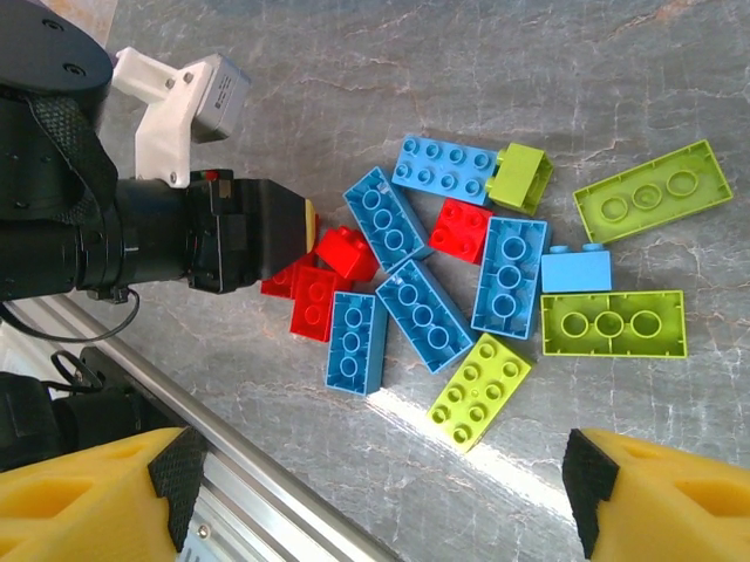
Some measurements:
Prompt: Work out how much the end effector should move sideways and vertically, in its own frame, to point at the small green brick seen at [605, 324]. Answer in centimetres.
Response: right: 11.3 centimetres, down: 5.0 centimetres

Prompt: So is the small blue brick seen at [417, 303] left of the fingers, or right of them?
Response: right

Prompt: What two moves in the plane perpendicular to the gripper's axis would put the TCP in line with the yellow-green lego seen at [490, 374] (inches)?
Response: right: 2.4 inches, down: 3.5 inches

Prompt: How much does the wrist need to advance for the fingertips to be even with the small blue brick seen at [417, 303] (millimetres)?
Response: 175 millimetres

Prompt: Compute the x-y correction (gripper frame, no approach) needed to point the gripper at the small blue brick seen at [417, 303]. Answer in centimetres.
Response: right: 2.3 centimetres, down: 6.4 centimetres

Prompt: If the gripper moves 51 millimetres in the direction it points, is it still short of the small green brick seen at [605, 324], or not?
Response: yes

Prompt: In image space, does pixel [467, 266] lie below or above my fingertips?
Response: above

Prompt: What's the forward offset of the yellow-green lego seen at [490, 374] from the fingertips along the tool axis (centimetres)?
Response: 13.7 centimetres

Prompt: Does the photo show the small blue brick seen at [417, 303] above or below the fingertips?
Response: above

